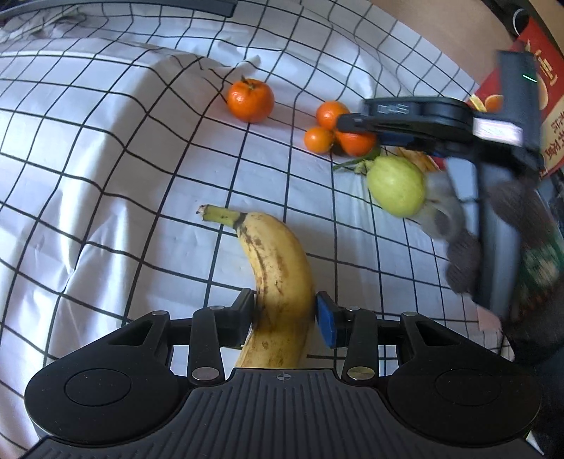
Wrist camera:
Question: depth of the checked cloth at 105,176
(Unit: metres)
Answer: 0.150 meters.

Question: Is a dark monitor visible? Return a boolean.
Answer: False

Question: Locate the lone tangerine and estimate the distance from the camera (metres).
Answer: 250,100, 0.223 meters

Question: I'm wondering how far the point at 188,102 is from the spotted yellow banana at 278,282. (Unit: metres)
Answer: 0.189 meters.

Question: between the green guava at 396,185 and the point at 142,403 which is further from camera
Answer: The green guava at 396,185.

